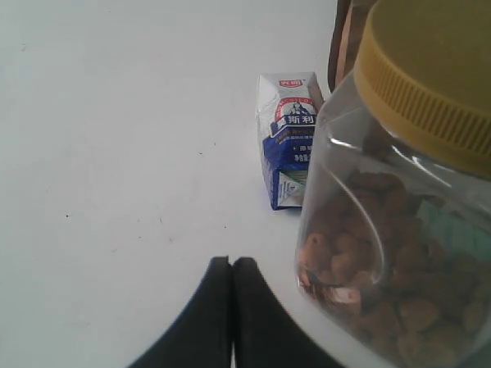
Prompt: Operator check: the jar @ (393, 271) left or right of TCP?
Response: Right, I think.

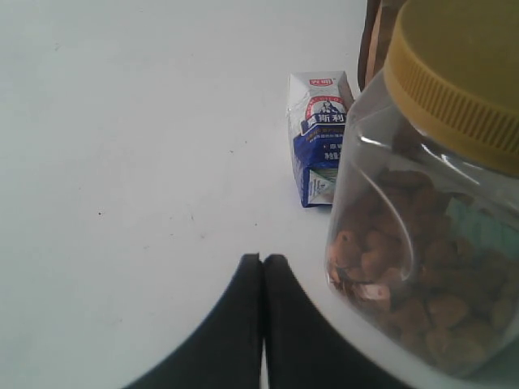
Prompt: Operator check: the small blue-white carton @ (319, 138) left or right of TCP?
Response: Right, I think.

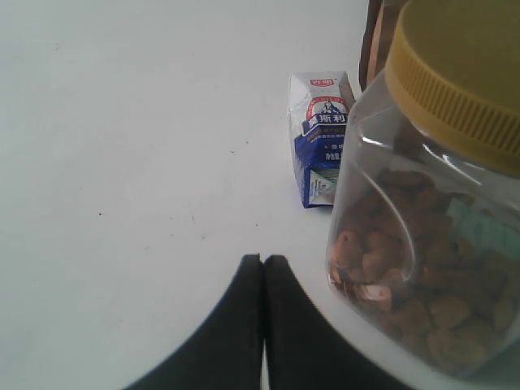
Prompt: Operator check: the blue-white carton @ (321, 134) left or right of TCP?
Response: Right, I think.

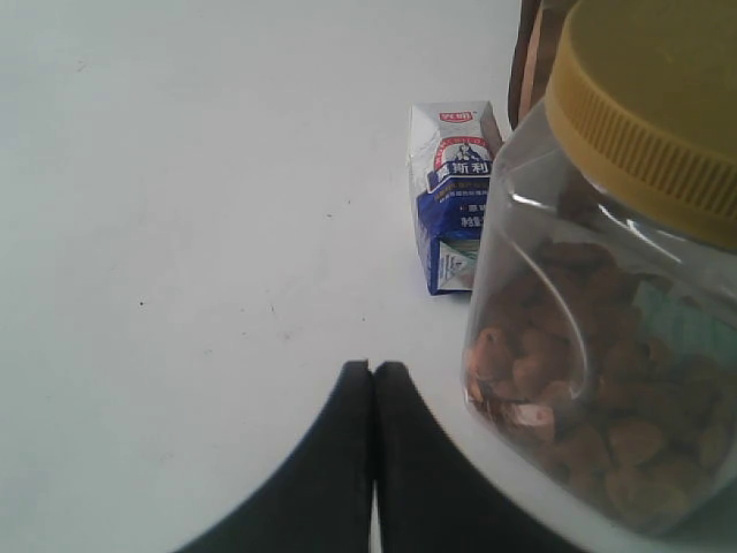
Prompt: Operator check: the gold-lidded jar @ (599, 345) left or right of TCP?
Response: Right, I think.

